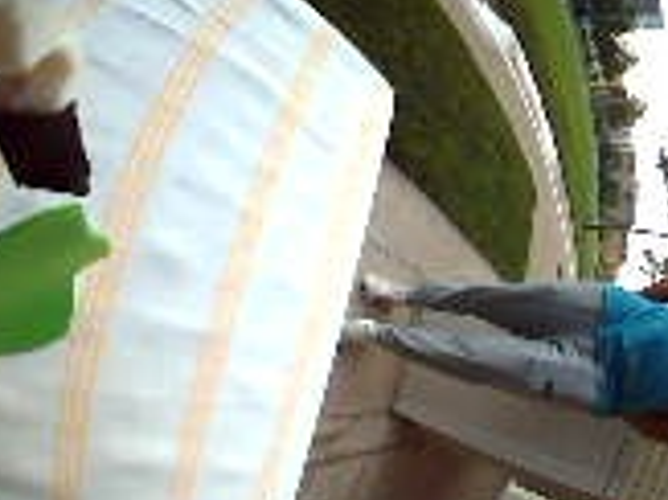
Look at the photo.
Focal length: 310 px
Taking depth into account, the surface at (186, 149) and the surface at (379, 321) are 1383 millimeters apart.
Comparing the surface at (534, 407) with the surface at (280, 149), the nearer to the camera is the surface at (280, 149).
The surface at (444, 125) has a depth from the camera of 1759 millimeters.
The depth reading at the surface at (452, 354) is 1121 millimeters.
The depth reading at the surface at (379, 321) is 1433 millimeters.
